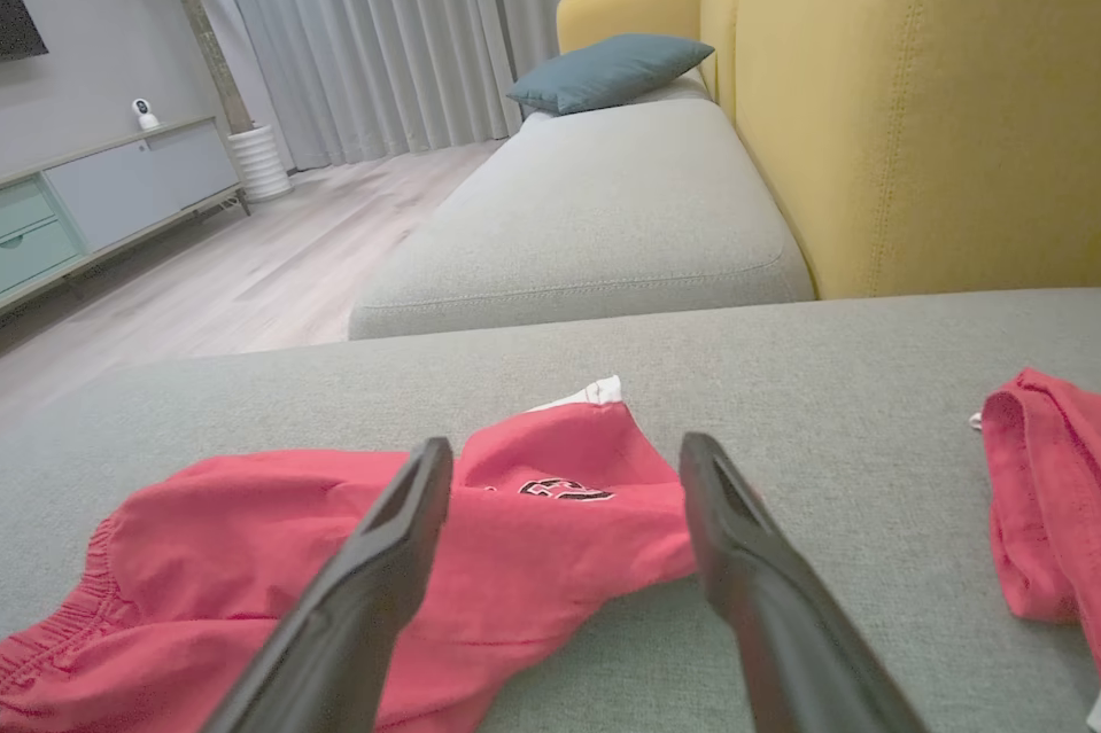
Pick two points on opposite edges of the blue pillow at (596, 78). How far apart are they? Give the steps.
True size ~ 54.1 cm
Endpoints: (521, 106), (700, 41)
Size in pixels = sqrt((700 - 521)**2 + (106 - 41)**2) = 190 px
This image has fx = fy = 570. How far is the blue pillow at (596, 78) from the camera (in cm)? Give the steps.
Distance from the camera = focal length * true size / size in pixels = 570 * 54.1 / 190 = 162.3 cm
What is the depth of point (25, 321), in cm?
210.4
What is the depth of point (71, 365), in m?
1.634
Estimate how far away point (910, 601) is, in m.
0.207
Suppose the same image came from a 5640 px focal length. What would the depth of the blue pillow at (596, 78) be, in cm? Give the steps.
Distance from the camera = focal length * true size / size in pixels = 5640 * 54.1 / 190 = 1605.9 cm
